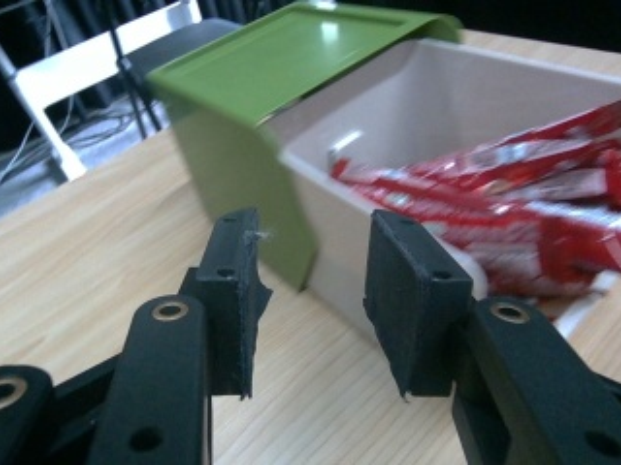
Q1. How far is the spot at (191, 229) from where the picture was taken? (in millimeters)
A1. 346 mm.

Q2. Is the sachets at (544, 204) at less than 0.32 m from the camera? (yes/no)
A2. Yes.

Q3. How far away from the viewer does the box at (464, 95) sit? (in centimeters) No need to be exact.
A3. 26 cm.

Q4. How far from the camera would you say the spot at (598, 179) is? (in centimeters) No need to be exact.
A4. 19 cm.

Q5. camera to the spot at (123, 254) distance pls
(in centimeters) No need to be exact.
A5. 34 cm.

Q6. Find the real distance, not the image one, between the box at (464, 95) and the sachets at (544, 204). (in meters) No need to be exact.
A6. 0.10 m.

